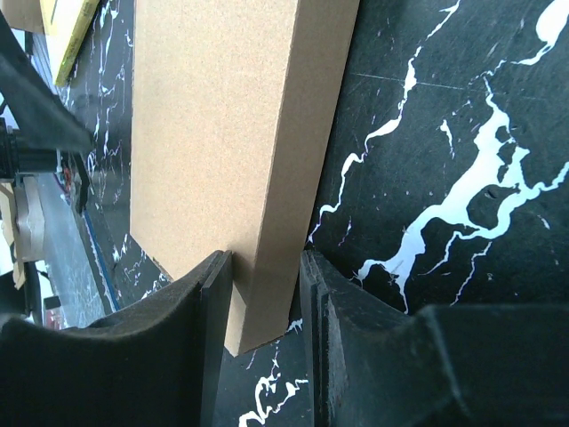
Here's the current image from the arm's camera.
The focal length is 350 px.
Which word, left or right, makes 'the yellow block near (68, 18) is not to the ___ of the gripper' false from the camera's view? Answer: left
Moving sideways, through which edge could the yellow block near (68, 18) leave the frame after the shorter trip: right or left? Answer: left
